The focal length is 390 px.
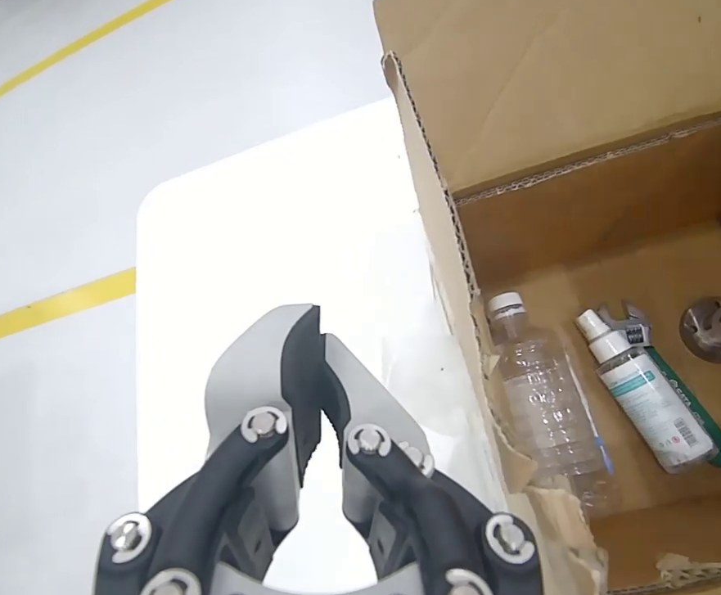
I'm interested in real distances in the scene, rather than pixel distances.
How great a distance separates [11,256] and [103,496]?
111.1 centimetres

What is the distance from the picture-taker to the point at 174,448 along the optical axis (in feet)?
1.327

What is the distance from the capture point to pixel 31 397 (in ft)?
3.946

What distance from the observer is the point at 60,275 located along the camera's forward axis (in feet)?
4.484

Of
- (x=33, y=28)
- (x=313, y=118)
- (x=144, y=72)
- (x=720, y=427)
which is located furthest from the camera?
(x=33, y=28)

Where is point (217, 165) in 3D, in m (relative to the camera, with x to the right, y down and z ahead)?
(-0.195, -0.180, 0.537)

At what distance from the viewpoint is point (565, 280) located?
384 mm

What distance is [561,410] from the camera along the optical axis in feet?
1.002

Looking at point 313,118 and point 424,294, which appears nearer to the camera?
point 424,294

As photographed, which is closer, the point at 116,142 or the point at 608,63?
the point at 608,63

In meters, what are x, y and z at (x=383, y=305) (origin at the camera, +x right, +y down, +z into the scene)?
(0.024, 0.009, 0.418)

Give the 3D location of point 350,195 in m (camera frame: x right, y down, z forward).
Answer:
(-0.012, -0.119, 0.475)

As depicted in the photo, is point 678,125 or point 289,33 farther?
point 289,33

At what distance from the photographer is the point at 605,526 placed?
0.913 ft

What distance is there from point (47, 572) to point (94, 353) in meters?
0.689

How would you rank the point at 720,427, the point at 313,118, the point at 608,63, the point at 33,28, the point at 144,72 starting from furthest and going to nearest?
1. the point at 33,28
2. the point at 144,72
3. the point at 313,118
4. the point at 720,427
5. the point at 608,63

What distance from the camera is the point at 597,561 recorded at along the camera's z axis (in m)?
0.092

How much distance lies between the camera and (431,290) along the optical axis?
1.360 ft

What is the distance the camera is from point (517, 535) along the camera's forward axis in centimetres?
7.4

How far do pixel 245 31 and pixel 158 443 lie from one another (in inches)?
67.85

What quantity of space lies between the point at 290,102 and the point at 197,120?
1.227ft

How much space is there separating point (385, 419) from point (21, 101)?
8.627 feet

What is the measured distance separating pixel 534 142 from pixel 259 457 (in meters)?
0.248
